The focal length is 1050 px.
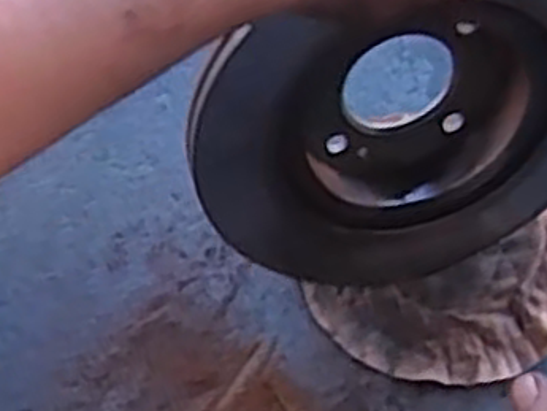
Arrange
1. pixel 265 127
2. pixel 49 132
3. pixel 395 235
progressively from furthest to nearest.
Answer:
pixel 395 235 > pixel 265 127 > pixel 49 132

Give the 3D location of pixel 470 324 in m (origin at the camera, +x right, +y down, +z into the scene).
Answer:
(0.125, 0.075, 0.666)

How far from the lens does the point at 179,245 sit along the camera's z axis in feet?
2.227

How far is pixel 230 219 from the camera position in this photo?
1.910 feet

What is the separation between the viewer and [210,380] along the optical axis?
0.656m

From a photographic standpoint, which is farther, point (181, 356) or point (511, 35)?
point (181, 356)

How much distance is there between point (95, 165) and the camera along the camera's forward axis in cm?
68.9

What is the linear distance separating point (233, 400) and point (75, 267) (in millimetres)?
133

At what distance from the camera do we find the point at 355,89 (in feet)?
2.330

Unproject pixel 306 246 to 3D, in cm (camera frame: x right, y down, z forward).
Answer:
(1.9, 2.4, 61.6)

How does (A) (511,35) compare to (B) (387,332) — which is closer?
(A) (511,35)

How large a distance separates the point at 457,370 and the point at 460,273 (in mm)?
61

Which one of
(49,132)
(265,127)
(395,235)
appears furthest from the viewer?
(395,235)

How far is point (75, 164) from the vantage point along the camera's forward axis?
687 mm

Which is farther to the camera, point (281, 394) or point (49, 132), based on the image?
point (281, 394)

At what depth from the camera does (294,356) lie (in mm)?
662

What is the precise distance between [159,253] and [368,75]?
185 millimetres

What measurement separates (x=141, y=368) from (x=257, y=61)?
9.40 inches

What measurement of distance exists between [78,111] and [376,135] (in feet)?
0.917

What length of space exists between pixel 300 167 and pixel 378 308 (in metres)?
0.129

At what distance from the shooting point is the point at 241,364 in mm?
659

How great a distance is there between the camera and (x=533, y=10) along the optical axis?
53.7cm

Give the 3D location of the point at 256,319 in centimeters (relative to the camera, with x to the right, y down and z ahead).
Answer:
(-1.1, 7.3, 66.7)
